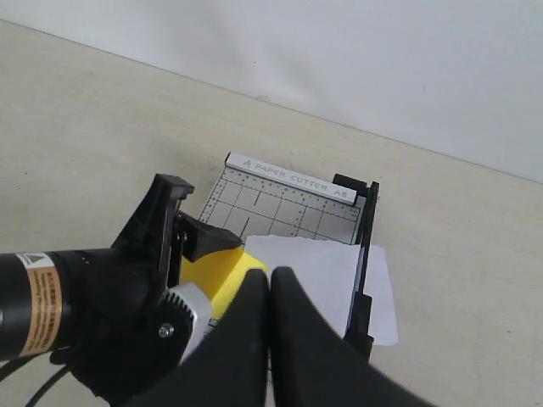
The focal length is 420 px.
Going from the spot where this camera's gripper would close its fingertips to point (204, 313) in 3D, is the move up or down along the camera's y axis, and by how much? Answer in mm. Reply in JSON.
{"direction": "down", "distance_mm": 40}

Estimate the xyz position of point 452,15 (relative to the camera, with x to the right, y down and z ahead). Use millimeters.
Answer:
(189, -168, 432)

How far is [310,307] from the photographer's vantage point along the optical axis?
9.3 cm

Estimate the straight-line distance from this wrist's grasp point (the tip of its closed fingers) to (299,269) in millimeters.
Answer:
335

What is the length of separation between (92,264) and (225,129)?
38.1cm

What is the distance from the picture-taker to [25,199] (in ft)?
1.736

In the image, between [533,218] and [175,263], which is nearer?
[175,263]

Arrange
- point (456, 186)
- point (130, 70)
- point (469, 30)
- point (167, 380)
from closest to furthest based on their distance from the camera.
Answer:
point (167, 380) → point (469, 30) → point (456, 186) → point (130, 70)

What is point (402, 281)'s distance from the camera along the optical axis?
48.3cm

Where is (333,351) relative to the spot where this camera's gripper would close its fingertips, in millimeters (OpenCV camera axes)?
(12, -3, -45)

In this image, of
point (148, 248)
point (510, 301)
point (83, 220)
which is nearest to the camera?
point (148, 248)

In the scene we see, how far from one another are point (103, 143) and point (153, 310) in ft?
1.347

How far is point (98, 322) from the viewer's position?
23.1 centimetres

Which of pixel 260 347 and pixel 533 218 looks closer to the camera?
pixel 260 347

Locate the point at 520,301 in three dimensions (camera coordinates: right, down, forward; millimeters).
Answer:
(283, 136, 473)

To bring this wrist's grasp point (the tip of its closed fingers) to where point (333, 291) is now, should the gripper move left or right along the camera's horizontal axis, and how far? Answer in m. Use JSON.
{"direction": "right", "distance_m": 0.068}

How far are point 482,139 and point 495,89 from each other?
0.083 metres

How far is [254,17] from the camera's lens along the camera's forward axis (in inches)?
20.88

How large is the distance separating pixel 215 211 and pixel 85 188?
184 millimetres

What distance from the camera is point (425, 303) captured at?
46.9 cm

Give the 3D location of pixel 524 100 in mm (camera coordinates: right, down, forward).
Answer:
(291, -90, 478)

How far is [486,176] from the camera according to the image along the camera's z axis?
0.570 m

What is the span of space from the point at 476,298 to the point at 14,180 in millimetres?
578

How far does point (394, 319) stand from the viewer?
1.502 feet

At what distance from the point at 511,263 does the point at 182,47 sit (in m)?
0.520

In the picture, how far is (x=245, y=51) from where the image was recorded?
58.1cm

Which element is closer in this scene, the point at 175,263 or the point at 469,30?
the point at 175,263
